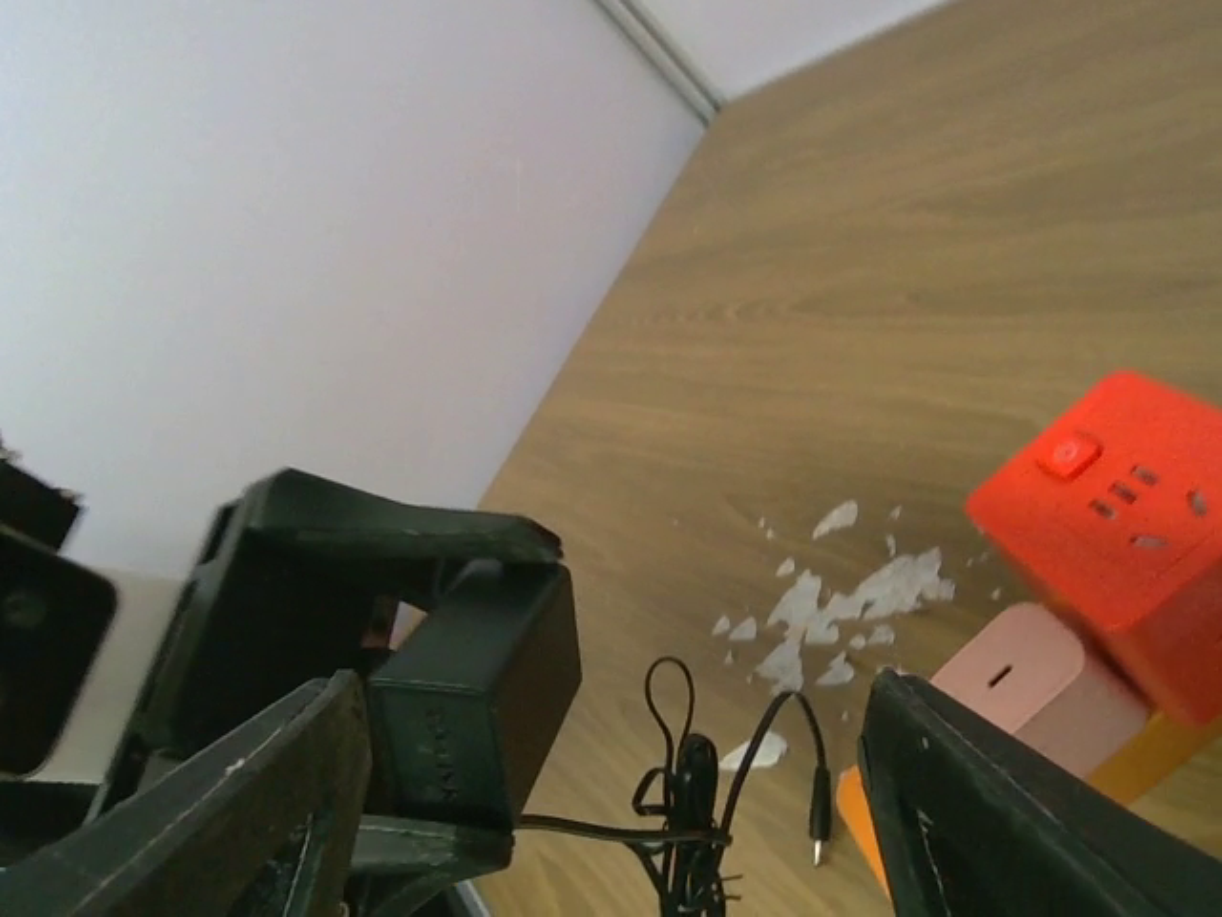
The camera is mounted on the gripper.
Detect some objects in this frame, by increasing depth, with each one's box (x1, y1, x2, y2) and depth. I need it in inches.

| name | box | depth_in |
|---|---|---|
| red power strip cube | [968, 373, 1222, 724] | 7.3 |
| white paper scrap | [815, 651, 855, 686] | 12.9 |
| white paper scrap | [855, 548, 955, 621] | 12.9 |
| white paper scrap | [720, 732, 789, 772] | 13.2 |
| white paper scrap | [804, 615, 840, 646] | 13.7 |
| white paper scrap | [823, 592, 865, 621] | 13.7 |
| white paper scrap | [754, 640, 804, 695] | 13.9 |
| white paper scrap | [766, 569, 821, 636] | 14.4 |
| white paper scrap | [811, 501, 859, 539] | 14.7 |

